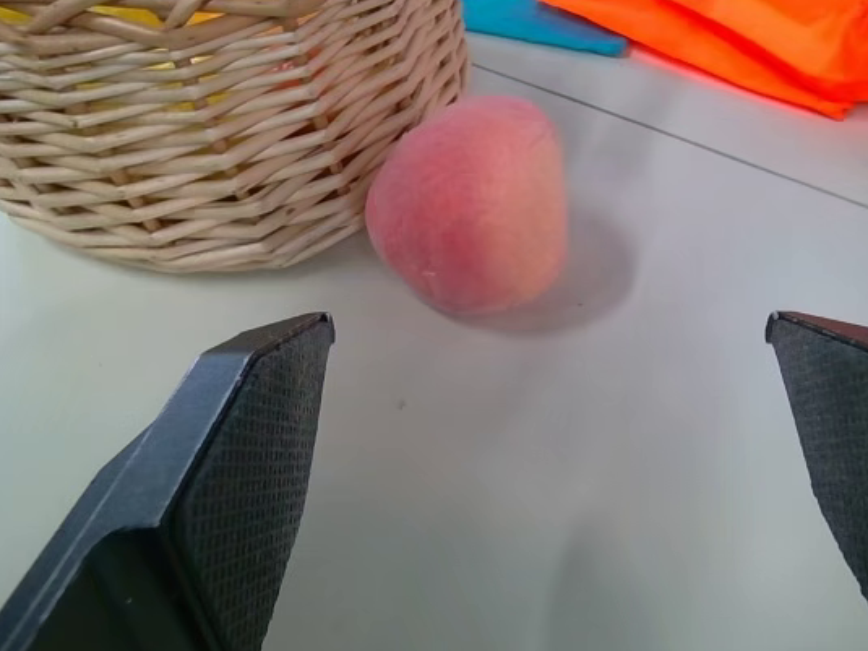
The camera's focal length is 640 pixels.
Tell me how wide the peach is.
Around 0.064 meters, I'd say.
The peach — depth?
The peach sits about 0.191 meters away.
